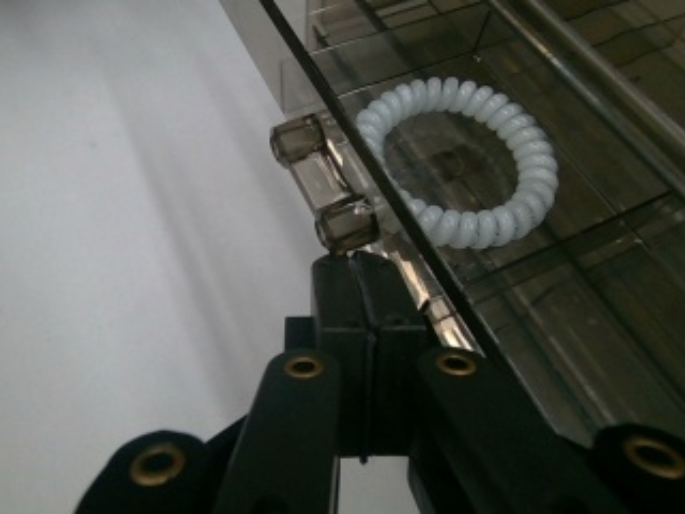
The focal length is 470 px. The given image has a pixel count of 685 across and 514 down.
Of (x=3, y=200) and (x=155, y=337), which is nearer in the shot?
(x=155, y=337)

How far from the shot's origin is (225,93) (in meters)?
0.230

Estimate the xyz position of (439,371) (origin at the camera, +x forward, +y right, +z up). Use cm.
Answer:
(7.0, 1.4, -1.7)

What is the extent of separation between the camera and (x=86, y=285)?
7.04 inches

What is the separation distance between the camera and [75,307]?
0.175 meters

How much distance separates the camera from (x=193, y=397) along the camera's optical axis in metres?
0.164

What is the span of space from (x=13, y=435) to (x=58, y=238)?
7.8 cm

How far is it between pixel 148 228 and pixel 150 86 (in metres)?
0.084

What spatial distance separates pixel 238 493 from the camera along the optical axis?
0.048 meters

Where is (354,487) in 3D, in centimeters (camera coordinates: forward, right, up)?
(15.5, 0.4, -7.6)

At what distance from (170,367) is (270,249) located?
0.061 m

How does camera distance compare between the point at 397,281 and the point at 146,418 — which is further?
the point at 146,418

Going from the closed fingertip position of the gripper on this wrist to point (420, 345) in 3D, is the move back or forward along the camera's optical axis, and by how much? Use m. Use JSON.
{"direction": "back", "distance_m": 0.033}

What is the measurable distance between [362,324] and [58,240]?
0.163m

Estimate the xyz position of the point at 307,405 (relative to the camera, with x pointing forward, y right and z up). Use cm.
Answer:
(6.2, -0.5, -2.0)

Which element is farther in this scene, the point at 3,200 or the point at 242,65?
the point at 242,65

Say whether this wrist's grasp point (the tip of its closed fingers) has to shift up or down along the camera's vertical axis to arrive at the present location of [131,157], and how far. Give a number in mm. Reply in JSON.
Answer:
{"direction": "up", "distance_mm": 53}

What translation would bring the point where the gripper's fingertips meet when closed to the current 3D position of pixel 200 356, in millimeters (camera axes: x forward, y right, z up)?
(58, -54, -31)

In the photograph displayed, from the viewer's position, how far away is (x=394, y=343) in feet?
0.257

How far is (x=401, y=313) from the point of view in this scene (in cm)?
8.3

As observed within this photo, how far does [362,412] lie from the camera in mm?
79

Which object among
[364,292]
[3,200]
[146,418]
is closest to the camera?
[364,292]

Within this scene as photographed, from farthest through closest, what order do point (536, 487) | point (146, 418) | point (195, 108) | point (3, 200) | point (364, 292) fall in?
1. point (195, 108)
2. point (3, 200)
3. point (146, 418)
4. point (364, 292)
5. point (536, 487)

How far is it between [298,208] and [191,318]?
65 mm

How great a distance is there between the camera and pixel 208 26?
9.94 inches

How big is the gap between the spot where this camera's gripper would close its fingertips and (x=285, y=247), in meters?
0.085

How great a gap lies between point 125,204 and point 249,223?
0.056 metres
